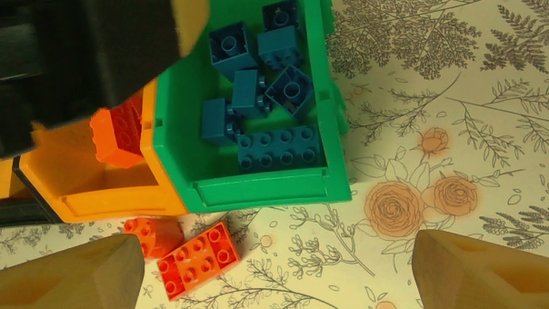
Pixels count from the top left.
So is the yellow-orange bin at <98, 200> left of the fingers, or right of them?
Left.
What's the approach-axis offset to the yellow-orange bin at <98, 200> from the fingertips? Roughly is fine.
About 156 mm.
